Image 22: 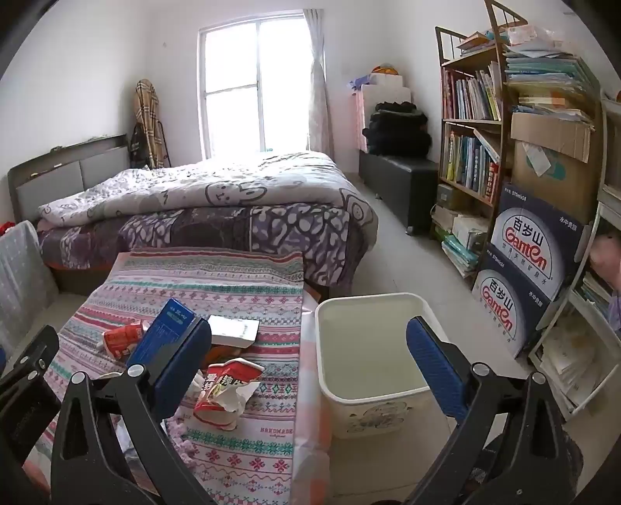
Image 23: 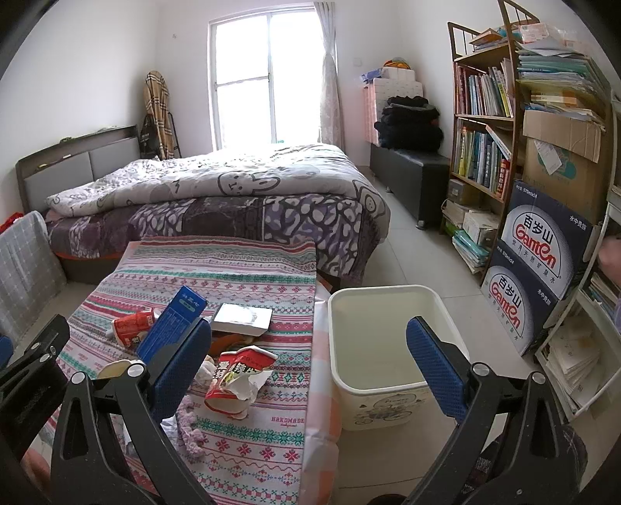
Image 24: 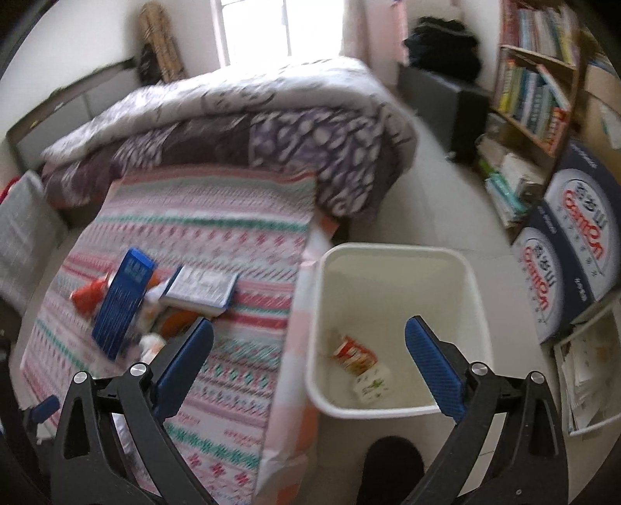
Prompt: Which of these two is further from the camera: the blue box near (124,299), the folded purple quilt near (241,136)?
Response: The folded purple quilt is more distant.

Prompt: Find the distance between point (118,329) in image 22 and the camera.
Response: 11.8 in.

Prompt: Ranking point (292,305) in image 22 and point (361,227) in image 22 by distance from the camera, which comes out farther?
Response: My answer is point (361,227) in image 22.

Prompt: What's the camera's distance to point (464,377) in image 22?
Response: Its depth is about 2.4 in.

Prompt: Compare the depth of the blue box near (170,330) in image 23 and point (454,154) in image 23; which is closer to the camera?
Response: I'd say the blue box near (170,330) in image 23.

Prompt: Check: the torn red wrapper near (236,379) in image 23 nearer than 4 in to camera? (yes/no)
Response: No

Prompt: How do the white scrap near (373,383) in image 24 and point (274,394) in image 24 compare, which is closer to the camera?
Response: That's point (274,394) in image 24.

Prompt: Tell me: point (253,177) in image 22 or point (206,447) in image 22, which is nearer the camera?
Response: That's point (206,447) in image 22.

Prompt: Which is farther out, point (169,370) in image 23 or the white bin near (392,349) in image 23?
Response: I'd go with the white bin near (392,349) in image 23.

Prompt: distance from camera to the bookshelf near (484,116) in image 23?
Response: It's roughly 25.5 in from the lens.

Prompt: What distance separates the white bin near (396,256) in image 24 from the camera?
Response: Estimated at 12.9 in.

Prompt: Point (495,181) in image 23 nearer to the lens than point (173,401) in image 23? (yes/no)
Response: No

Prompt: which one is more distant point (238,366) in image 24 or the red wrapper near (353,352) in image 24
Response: The red wrapper near (353,352) in image 24 is more distant.

